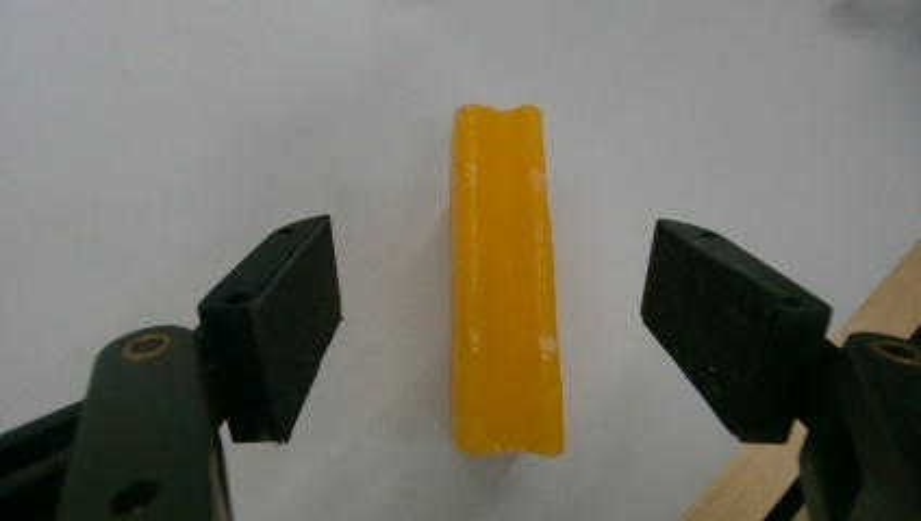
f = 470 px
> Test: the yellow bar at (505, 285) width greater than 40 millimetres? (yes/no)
no
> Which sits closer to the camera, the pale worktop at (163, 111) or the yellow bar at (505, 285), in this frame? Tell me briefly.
Should be the yellow bar.
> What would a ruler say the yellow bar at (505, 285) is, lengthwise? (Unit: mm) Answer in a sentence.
It comes to about 103 millimetres.
